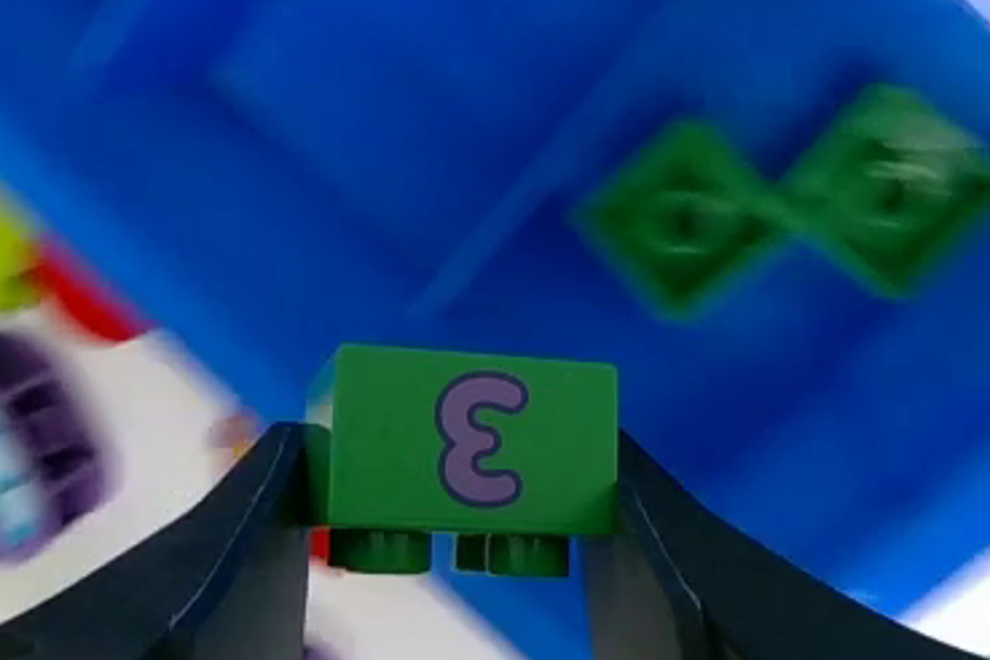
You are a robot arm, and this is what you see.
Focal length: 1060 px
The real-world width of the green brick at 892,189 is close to 33 millimetres.
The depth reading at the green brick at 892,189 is 207 millimetres.
